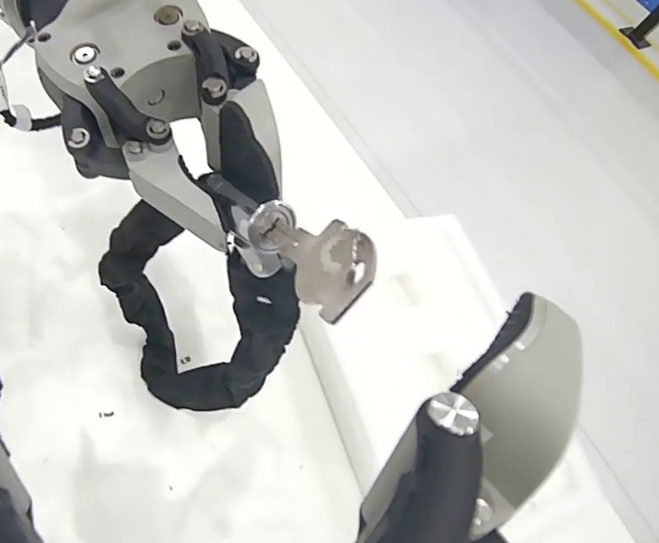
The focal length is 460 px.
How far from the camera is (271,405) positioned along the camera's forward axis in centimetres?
40.8

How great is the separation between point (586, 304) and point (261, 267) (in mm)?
1591

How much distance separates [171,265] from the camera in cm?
42.6

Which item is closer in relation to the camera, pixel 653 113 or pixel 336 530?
pixel 336 530

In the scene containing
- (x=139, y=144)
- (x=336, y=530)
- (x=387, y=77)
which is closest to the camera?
(x=139, y=144)

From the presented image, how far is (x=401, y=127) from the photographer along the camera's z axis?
5.381 feet

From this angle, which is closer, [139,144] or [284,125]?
[139,144]

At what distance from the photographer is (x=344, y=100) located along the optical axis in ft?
5.263

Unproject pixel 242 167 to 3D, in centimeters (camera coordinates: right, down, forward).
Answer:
(-3.4, -4.1, 17.6)

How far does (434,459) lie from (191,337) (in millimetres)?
356

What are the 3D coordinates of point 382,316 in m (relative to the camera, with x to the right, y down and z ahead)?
(0.047, 0.043, 0.458)

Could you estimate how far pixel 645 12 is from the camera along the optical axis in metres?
2.830

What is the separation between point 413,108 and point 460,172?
0.292 metres

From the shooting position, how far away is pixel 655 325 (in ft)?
5.348

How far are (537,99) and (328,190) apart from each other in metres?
1.807

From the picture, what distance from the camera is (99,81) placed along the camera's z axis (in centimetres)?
16.5

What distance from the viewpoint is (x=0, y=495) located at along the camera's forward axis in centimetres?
6.5
